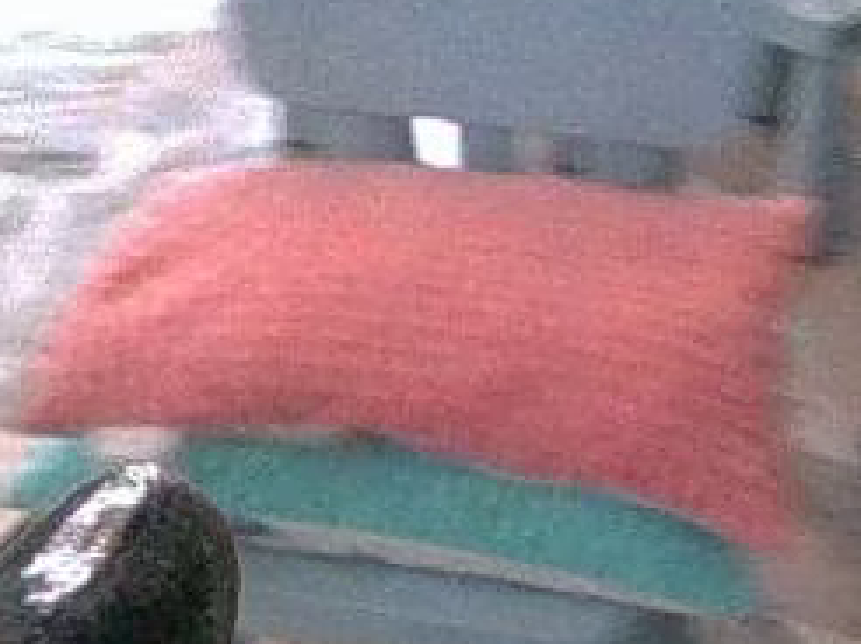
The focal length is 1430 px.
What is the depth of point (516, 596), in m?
0.828
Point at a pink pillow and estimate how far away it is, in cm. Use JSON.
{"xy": [523, 327], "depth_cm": 77.0}
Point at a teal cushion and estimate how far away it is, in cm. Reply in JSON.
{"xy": [376, 488], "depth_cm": 81.2}
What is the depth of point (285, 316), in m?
0.782
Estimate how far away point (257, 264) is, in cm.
81.2
